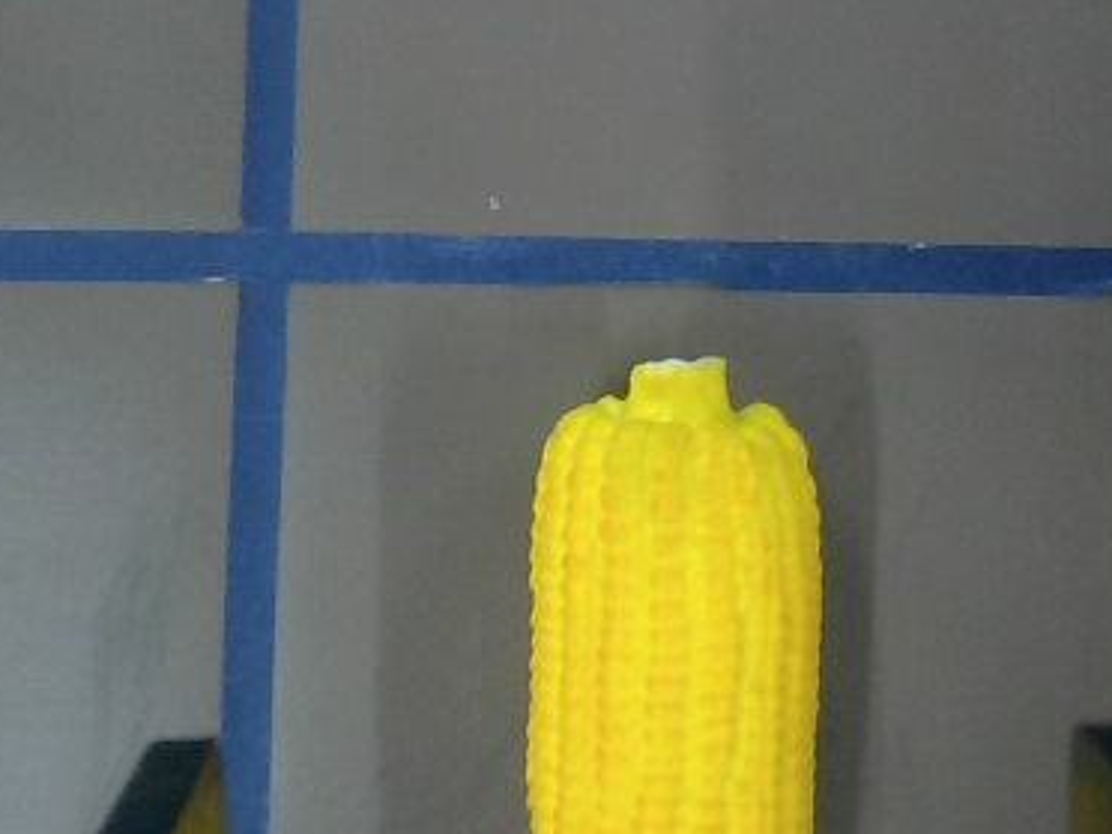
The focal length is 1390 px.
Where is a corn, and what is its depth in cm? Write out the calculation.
Pixel: (680, 521)
Edges: (532, 665), (816, 673)
Span in the image = √((816 - 532)² + (673 - 665)²) = 284 px
Actual span ≈ 4.8 cm
Distance = focal length × actual span / span in the image = 1390 × 4.8 / 284 = 23.5 cm
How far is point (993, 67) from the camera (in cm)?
27.5
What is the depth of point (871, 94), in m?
0.275
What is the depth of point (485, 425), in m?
0.271
